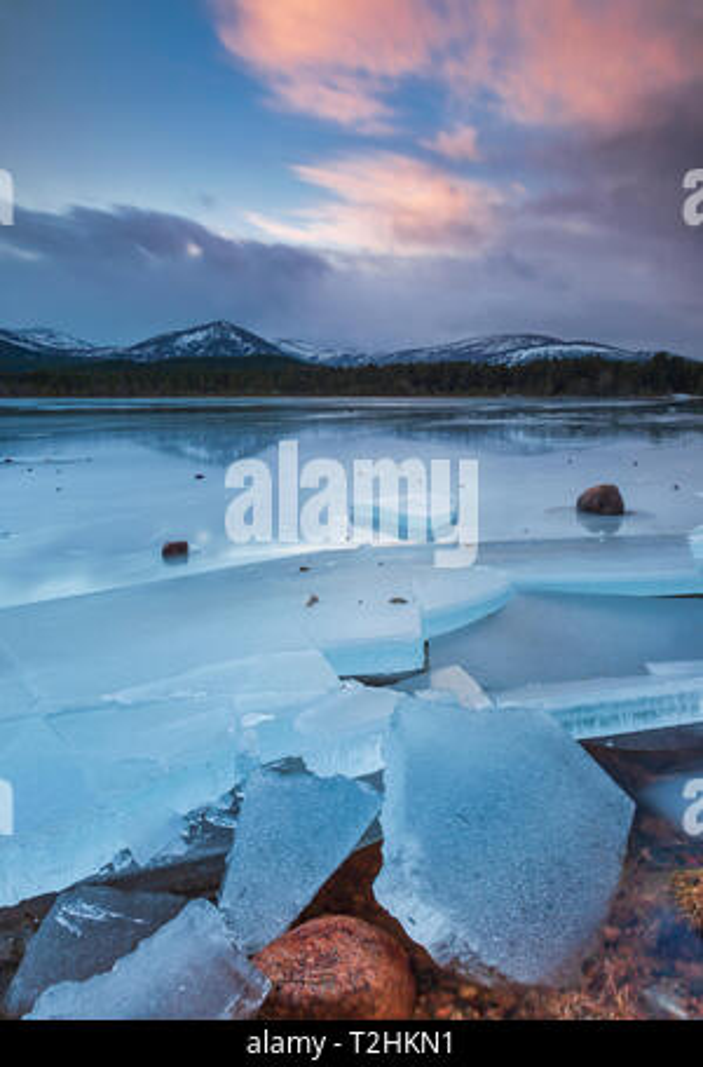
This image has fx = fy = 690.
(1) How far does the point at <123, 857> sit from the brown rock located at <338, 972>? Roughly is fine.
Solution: approximately 0.6 metres
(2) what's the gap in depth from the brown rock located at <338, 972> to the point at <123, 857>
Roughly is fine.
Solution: approximately 0.3 metres
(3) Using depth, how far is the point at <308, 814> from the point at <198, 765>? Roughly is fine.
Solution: approximately 0.3 metres
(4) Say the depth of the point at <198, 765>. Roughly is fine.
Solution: approximately 1.6 metres
